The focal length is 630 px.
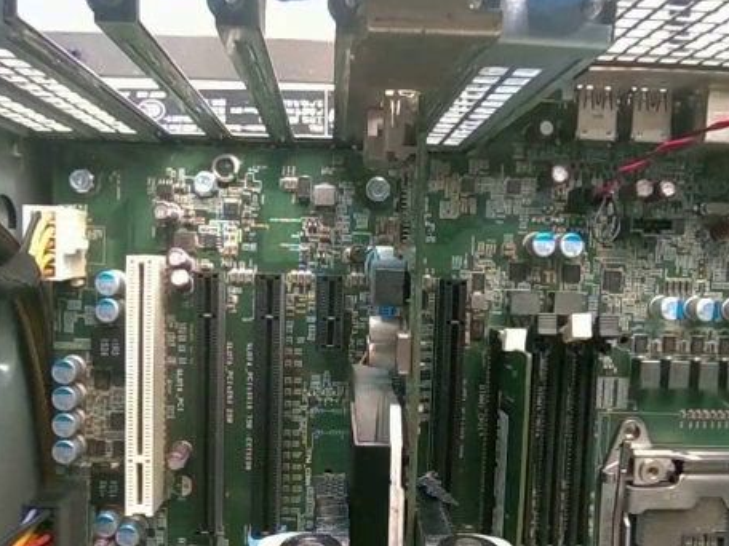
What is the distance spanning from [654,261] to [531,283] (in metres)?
0.044

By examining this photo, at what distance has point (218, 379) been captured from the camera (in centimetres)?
21.3

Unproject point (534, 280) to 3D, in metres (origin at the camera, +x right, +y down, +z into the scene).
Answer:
(0.059, 0.003, 0.220)

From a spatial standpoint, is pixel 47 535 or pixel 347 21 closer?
pixel 347 21

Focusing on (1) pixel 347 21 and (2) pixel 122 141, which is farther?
(2) pixel 122 141

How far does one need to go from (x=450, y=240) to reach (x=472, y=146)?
32 millimetres

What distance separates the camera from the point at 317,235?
0.709 ft

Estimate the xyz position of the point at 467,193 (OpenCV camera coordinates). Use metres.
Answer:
(0.035, -0.027, 0.219)

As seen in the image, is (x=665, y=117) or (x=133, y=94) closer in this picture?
(x=133, y=94)

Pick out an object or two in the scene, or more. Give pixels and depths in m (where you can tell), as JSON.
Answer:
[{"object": "green motherboard", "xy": [510, 230], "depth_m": 0.219}, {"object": "thin black gpu card", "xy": [371, 487]}]

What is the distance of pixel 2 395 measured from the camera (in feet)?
0.633

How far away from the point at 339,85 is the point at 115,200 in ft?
0.352

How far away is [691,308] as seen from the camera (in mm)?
218

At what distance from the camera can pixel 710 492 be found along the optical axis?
22.0 centimetres

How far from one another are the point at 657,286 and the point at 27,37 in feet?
0.664

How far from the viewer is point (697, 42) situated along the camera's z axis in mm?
165

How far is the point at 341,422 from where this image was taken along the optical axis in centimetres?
21.7

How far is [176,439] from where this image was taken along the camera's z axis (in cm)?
21.2
